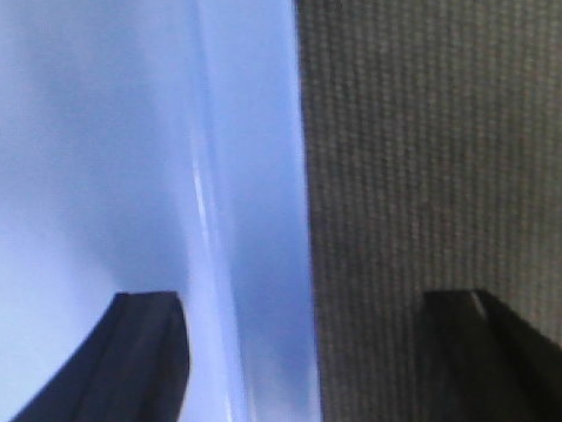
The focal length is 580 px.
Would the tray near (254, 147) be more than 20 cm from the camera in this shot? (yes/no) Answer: No
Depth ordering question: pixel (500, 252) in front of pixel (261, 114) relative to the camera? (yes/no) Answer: No
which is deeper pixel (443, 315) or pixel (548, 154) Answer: Pixel (548, 154) lies farther out.
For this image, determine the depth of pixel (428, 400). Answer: Somewhere near 10.3 cm.
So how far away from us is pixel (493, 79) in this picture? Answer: Roughly 11.7 cm.
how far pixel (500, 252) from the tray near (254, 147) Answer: About 6.2 cm.
